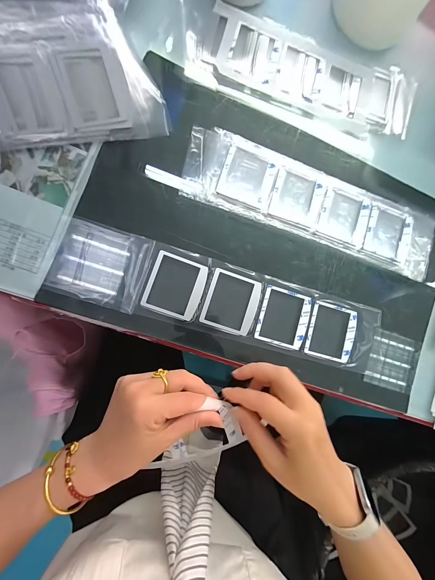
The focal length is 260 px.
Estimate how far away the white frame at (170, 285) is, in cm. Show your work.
Edges: (185, 258), (165, 315)
True size ≈ 6.9 cm
Size in the image = √((185 − 165)² + (315 − 258)²) = 60 px
Distance = focal length × true size ÷ size in the image = 260 × 6.9 ÷ 60 = 29.9 cm
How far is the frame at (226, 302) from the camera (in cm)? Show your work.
Edges: (240, 274), (221, 331)
True size ≈ 6.9 cm
Size in the image = √((240 − 221)² + (331 − 274)²) = 60 px
Distance = focal length × true size ÷ size in the image = 260 × 6.9 ÷ 60 = 29.9 cm
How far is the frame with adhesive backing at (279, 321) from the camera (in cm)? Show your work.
Edges: (291, 291), (276, 345)
True size ≈ 6.8 cm
Size in the image = √((291 − 276)² + (345 − 291)²) = 56 px
Distance = focal length × true size ÷ size in the image = 260 × 6.8 ÷ 56 = 31.6 cm
